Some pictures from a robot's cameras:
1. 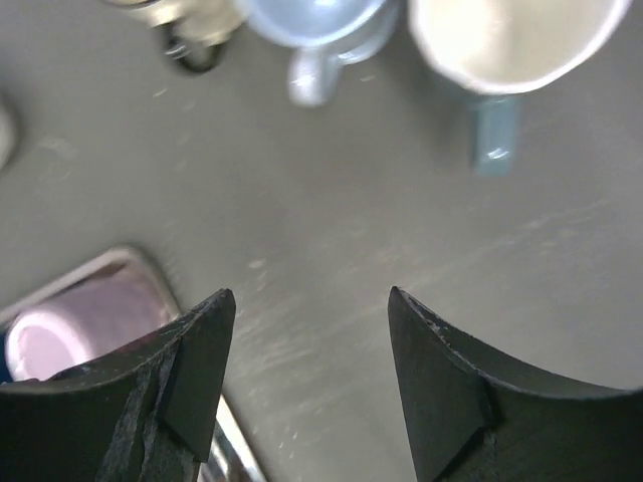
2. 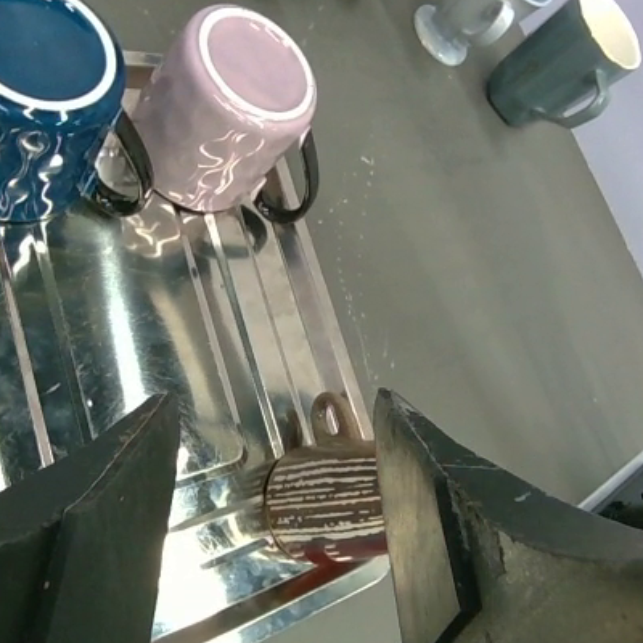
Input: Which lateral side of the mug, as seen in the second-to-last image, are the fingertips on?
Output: left
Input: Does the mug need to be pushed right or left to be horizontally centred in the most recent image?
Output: right
